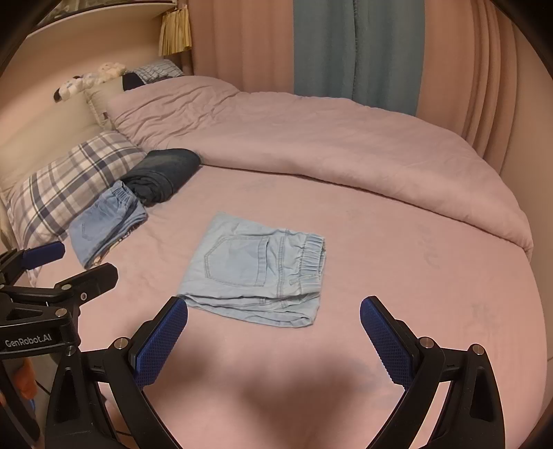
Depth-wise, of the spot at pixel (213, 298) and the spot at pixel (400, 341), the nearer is the spot at pixel (400, 341).
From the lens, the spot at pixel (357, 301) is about 31.7 cm away.
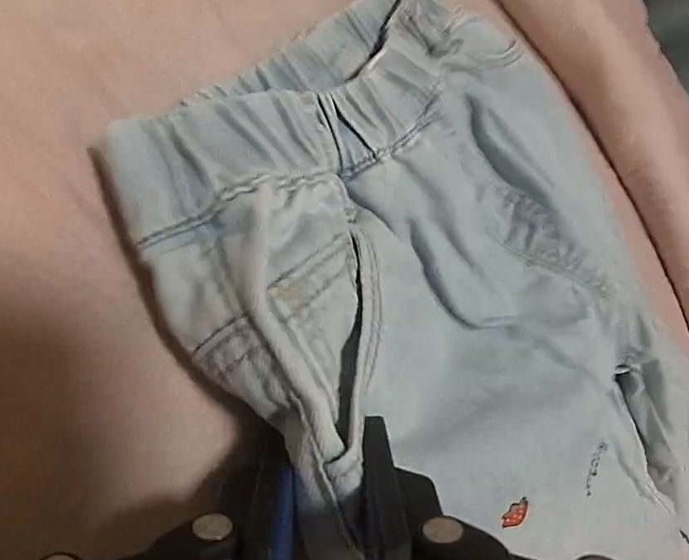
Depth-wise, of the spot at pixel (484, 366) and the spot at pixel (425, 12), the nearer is the spot at pixel (484, 366).
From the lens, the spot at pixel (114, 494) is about 10.0 cm away.
